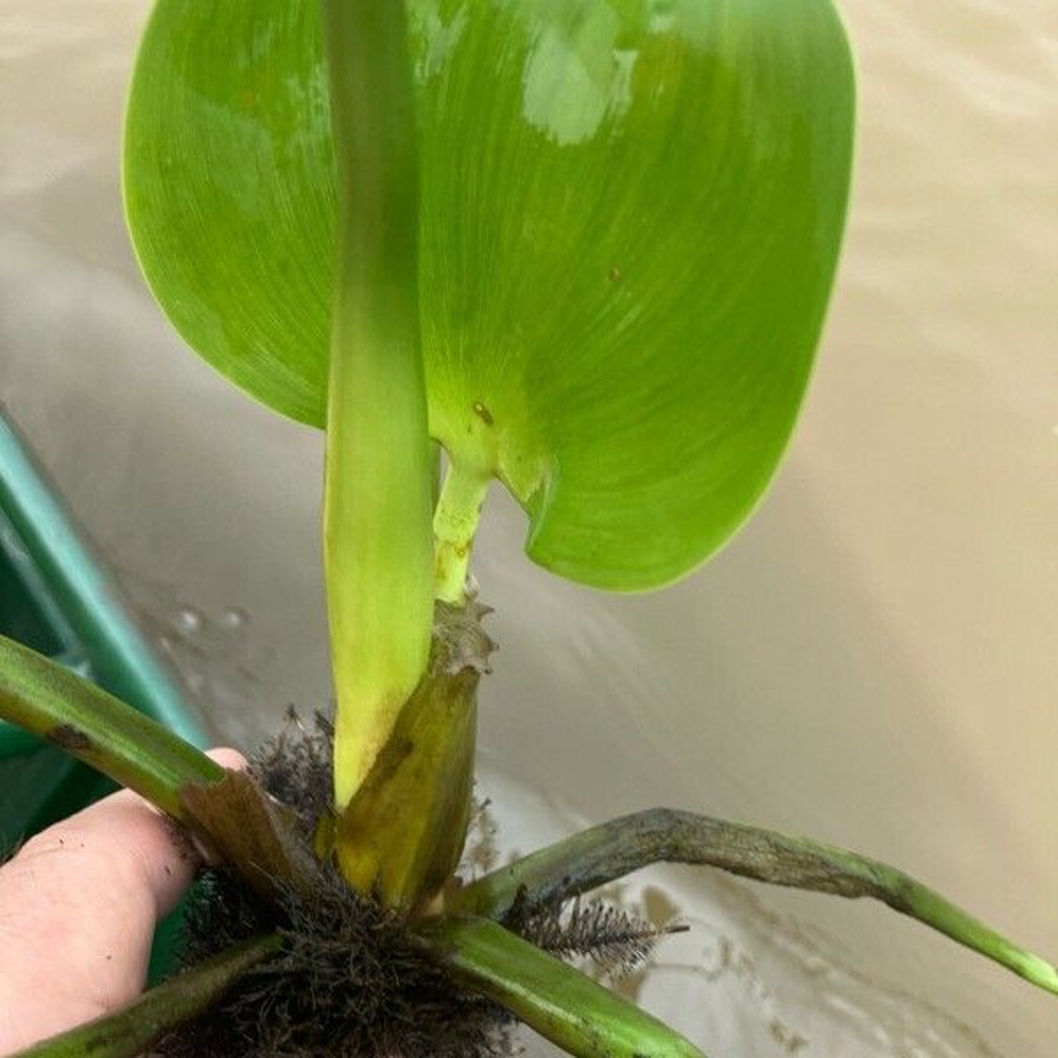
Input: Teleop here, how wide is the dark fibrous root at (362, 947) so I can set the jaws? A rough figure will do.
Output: Approx. 0.11 m.
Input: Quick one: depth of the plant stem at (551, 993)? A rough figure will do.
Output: Approx. 0.41 m.
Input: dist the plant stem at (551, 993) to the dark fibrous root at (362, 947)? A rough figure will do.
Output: Approx. 0.05 m.
